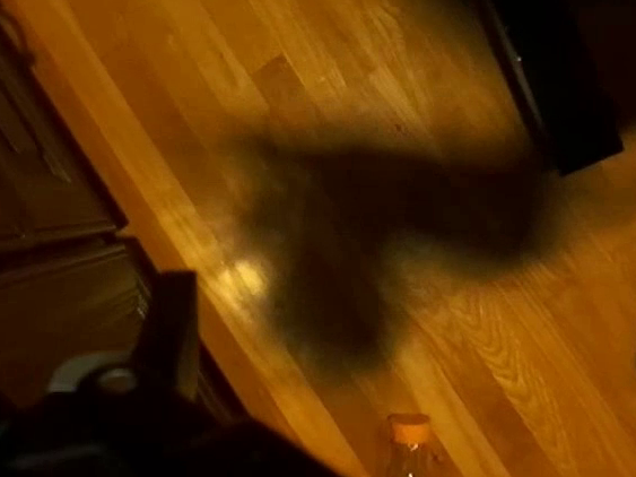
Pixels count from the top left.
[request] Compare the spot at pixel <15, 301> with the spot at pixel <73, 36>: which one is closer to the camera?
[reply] spot at pixel <15, 301>
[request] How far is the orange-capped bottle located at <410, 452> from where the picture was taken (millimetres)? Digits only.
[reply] 1083
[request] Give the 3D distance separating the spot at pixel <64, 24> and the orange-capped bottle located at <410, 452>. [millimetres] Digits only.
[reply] 724
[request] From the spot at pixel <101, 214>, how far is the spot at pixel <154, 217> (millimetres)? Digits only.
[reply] 138
